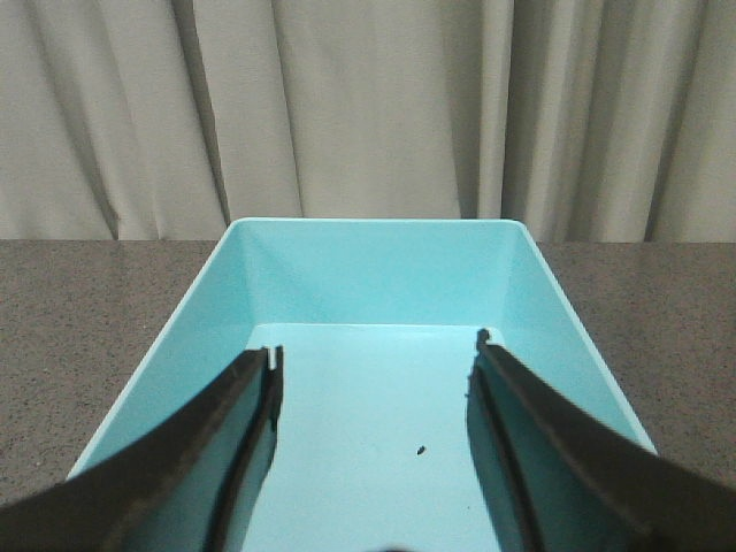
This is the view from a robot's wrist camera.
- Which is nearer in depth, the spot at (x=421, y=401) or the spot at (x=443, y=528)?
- The spot at (x=443, y=528)
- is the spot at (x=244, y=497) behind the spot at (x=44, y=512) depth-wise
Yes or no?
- Yes
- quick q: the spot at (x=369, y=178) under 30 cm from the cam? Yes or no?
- No
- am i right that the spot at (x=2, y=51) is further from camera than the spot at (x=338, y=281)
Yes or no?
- Yes
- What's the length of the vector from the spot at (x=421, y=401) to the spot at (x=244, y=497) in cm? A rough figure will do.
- About 33 cm
